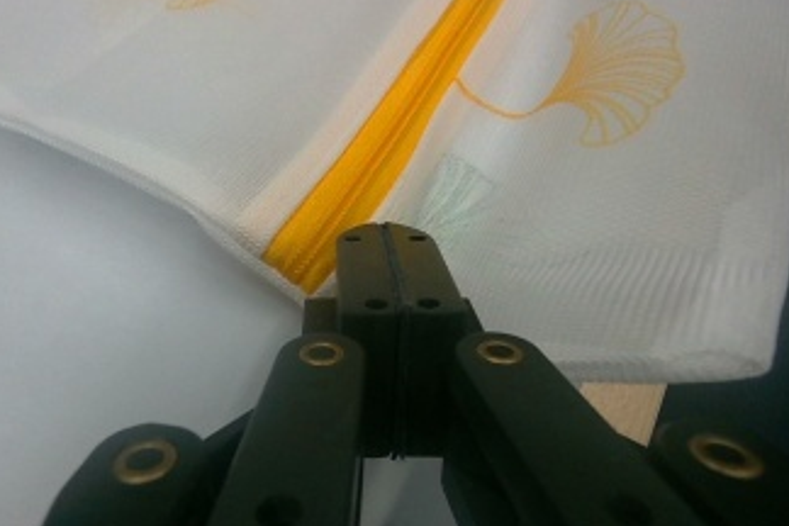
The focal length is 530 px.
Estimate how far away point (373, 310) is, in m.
0.080
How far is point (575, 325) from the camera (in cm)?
10.0
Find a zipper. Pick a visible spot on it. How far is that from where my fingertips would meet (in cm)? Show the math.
Where the fingertips would meet: pixel (369, 264), depth ≈ 10.8 cm
Zipper: pixel (383, 147), depth ≈ 12.7 cm
Ahead = object depth - fingertip depth = 12.7 - 10.8 = 1.9 cm
Right of the fingertips ≈ 0.4 cm
Down from the fingertips ≈ -2.9 cm
Straight-line distance = √(ahead² + right² + down²) = √(1.9² + 0.4² + (-2.9)²) = 3.5 cm
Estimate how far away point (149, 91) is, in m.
0.134
